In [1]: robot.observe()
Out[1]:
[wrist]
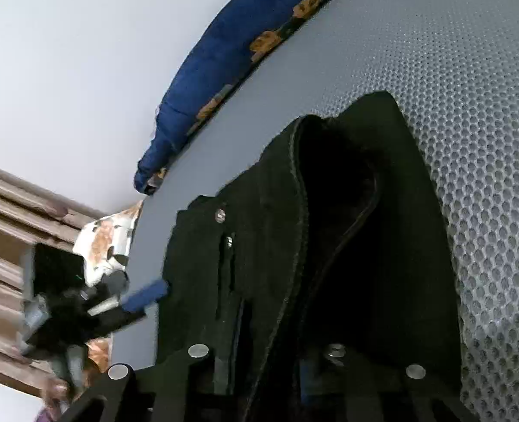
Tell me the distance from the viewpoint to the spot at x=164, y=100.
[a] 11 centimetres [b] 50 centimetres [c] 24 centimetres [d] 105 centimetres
[b]
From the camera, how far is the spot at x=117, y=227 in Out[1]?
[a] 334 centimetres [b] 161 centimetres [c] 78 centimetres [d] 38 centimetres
[c]
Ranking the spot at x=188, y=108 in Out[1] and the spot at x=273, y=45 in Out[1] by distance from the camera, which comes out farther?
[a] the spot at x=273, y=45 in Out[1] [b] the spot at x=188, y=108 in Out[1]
[b]
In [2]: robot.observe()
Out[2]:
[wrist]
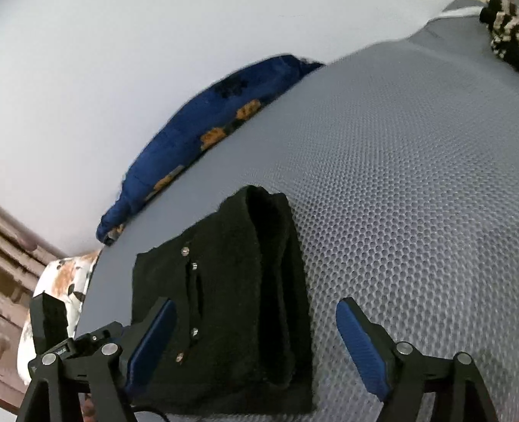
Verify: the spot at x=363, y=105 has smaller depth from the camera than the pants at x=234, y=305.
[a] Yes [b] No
[b]
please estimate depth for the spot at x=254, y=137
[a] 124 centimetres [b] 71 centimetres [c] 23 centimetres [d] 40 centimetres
[d]
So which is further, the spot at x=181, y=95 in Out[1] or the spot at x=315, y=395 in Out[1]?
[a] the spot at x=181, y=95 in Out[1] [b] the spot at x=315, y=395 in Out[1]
[a]
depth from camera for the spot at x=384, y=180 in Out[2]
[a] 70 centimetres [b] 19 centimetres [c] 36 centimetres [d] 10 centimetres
[b]
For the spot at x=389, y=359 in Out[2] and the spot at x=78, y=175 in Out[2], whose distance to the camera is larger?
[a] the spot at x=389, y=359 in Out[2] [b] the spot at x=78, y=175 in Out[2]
[b]
